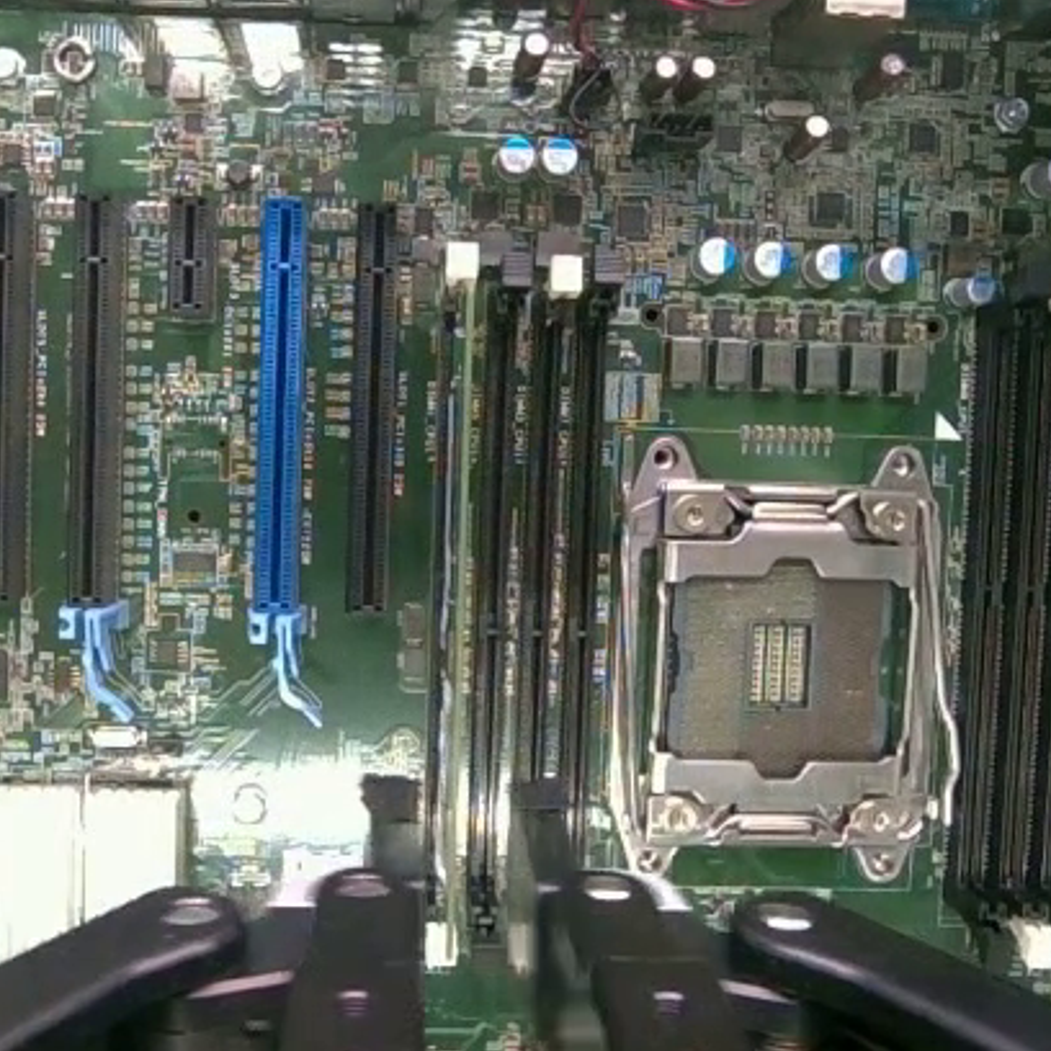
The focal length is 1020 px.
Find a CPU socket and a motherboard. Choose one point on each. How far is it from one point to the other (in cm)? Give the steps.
CPU socket: pixel (776, 717), depth ≈ 23.5 cm
Motherboard: pixel (318, 421), depth ≈ 23.2 cm
Difference in the image plane ≈ 12.6 cm
Depth difference = 23.5 - 23.2 = 0.3 cm
Distance = √(difference in the image plane² + depth difference²) = √(12.6² + 0.3²) = 12.6 cm
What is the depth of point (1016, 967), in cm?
24.3
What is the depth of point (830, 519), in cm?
23.1
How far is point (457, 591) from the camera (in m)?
0.232
